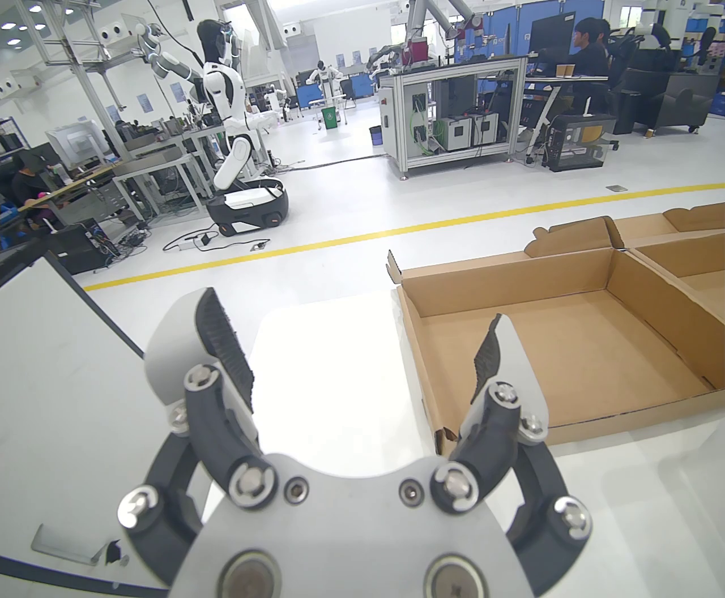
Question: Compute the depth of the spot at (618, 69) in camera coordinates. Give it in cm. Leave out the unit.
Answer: 232.4

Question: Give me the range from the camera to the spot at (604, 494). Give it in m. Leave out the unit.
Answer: 0.215

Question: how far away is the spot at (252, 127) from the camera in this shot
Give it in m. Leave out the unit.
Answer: 1.968

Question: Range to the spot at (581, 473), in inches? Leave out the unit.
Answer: 9.1

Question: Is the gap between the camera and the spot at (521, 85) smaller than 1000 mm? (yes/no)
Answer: no

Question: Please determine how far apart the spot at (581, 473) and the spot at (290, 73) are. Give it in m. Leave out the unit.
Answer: 7.596

